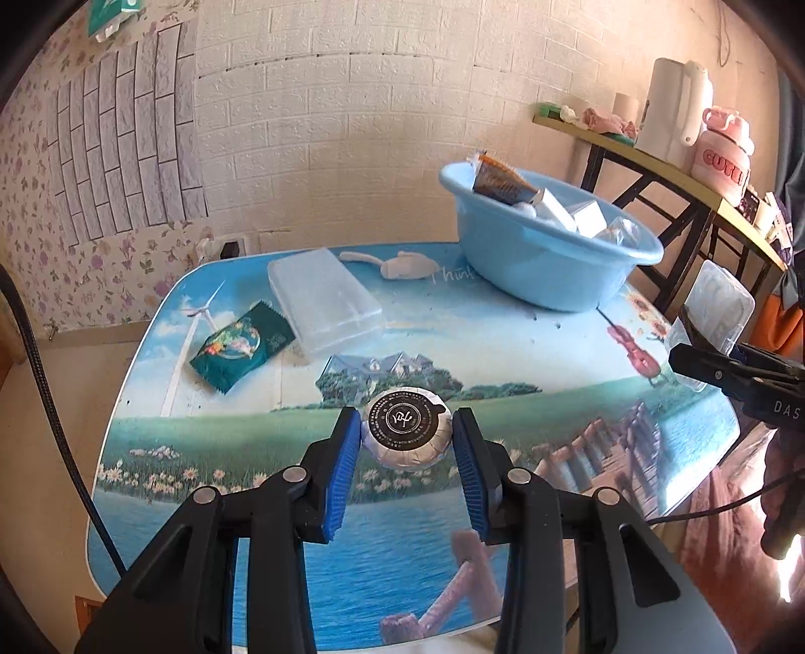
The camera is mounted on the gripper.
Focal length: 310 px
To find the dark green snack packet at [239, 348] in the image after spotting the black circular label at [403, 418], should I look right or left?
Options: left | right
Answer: left
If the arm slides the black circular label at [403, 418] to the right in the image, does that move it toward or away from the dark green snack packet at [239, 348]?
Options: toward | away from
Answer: away from
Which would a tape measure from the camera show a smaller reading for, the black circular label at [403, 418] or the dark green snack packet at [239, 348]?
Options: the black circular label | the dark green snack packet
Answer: the black circular label
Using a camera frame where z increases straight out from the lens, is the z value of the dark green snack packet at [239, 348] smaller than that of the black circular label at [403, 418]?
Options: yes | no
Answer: no
